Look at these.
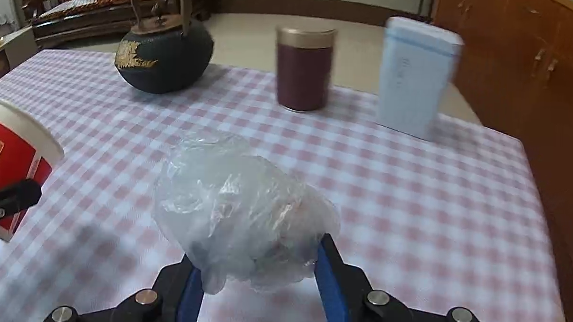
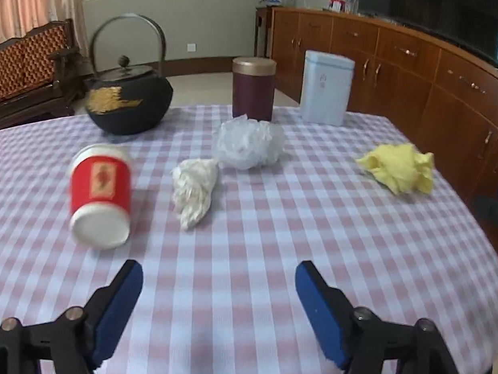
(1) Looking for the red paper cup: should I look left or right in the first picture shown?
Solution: left
